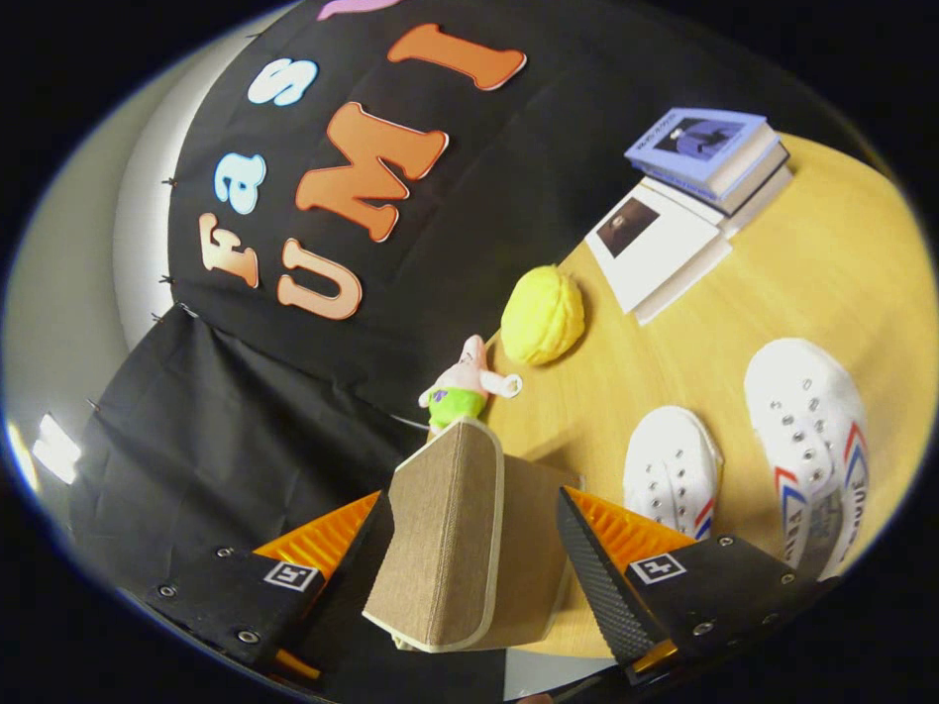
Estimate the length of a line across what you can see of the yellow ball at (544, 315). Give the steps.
Physical size: about 12.3 cm
Edge pixels: (502, 315), (583, 315)
Size in pixels = 583 - 502 = 81 px
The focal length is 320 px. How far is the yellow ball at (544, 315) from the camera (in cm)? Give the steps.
Depth = focal length * physical size / size in pixels = 320 * 12.3 / 81 = 48.6 cm
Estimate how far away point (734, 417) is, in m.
0.205
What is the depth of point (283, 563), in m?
0.068
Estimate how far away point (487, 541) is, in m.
0.220
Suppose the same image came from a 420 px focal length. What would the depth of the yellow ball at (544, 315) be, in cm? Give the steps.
Depth = focal length * physical size / size in pixels = 420 * 12.3 / 81 = 63.8 cm
